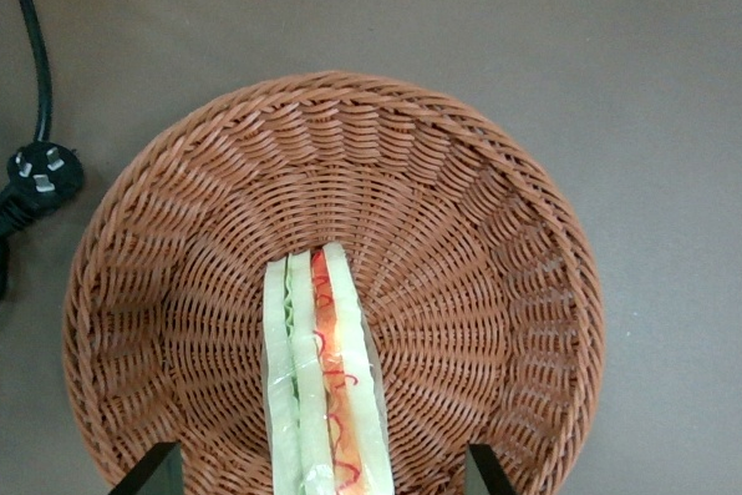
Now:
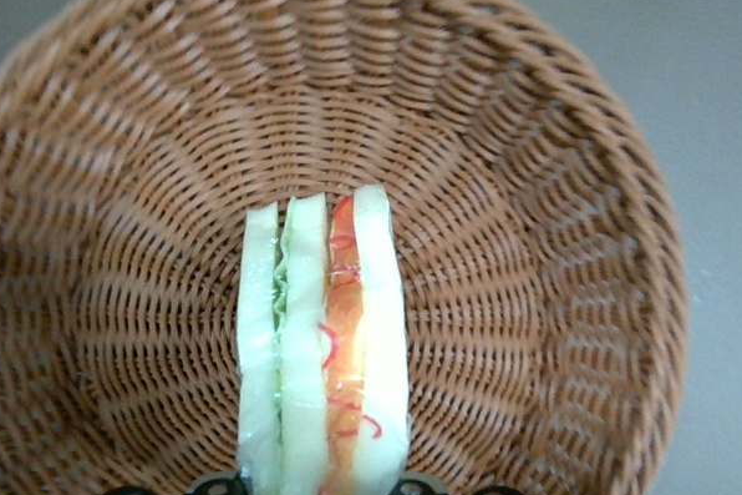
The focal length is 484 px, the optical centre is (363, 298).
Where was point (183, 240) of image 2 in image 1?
[248, 269]
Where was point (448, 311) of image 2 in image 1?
[438, 332]
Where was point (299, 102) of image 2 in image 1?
[338, 173]
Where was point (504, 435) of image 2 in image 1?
[474, 426]
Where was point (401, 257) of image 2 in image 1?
[405, 292]
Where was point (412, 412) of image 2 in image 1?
[407, 404]
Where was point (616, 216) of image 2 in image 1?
[559, 276]
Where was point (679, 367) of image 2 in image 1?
[594, 385]
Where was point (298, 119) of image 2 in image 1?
[337, 186]
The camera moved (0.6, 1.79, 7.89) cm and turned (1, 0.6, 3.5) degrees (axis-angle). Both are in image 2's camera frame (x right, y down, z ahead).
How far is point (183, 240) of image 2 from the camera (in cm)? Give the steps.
Match in image 1: (248, 269)
Lens distortion: small
Corrected for the turn = (248, 269) rotated by (-1, -0.6, -3.5) degrees = (241, 285)
Shift in x = 241 - 183 = 58 px
Pixels from centre = 241 - 363 = -122 px
Depth = (focal length × move right - pixels from centre × move ahead) / shift = (484 × 0.6 - (-122) × 7.89) / 58 = (290.4 - (-962.58)) / 58 = 1252.98 / 58 = 21.6 cm
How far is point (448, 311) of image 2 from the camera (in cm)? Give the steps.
Match in image 1: (438, 332)
Lens distortion: small
Corrected for the turn = (438, 332) rotated by (-1, -0.6, -3.5) degrees = (435, 336)
Shift in y = 336 - 311 = 25 px
Pixels from centre = 336 - 298 = 38 px
Depth = (focal length × move down - pixels from centre × move ahead) / shift = (484 × 1.79 - 38 × 7.89) / 25 = (866.36 - 299.82) / 25 = 566.54 / 25 = 22.7 cm
